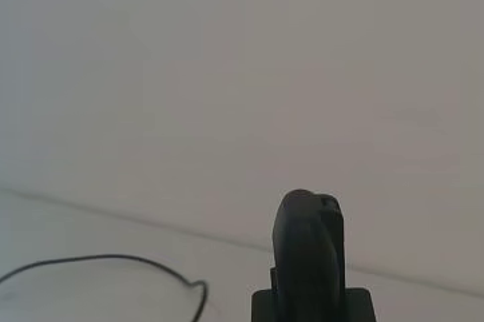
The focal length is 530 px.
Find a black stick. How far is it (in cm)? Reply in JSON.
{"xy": [306, 239], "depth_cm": 14.9}
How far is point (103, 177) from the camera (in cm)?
78.0
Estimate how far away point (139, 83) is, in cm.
66.2
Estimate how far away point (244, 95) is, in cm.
58.8
